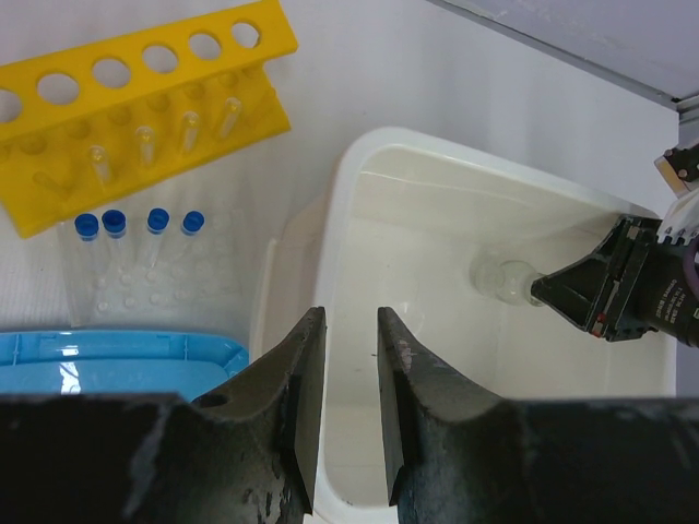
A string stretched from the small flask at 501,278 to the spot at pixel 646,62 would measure 446 millimetres.
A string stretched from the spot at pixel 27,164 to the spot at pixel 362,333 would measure 311 millimetres.
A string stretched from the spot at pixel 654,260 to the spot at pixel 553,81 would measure 356 millimetres.
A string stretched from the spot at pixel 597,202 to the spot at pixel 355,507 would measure 279 millimetres.
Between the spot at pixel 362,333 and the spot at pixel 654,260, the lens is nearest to the spot at pixel 654,260.
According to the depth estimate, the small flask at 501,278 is 466 millimetres from the camera.
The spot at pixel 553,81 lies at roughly 572 millimetres from the camera.
